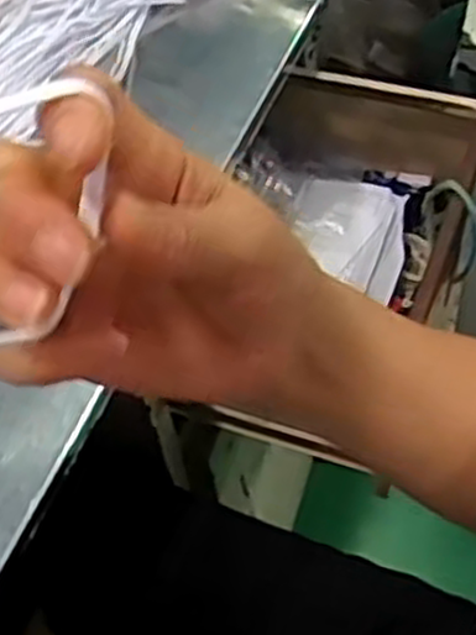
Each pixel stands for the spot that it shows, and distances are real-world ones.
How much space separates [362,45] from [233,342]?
5.267ft

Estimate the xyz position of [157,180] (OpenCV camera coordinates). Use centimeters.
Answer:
(-2.3, -3.9, 26.6)

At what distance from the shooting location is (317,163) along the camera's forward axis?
0.859 meters

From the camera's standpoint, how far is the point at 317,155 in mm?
854

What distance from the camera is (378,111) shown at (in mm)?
826

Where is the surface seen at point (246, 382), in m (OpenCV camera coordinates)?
(0.003, 0.021, 0.306)

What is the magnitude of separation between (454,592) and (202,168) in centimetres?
46.4

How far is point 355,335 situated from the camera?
0.346 meters

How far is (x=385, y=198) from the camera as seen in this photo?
2.638 ft

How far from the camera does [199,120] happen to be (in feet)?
2.308

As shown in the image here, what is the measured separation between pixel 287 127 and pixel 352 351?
52.4cm

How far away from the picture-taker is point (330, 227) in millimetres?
736

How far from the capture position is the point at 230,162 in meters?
0.728

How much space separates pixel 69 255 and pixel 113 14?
596mm

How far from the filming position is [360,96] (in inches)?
31.49

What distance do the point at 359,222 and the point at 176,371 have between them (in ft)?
1.623

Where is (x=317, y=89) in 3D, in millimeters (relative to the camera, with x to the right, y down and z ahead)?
(69, -199, 812)

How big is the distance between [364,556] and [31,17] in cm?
49.1
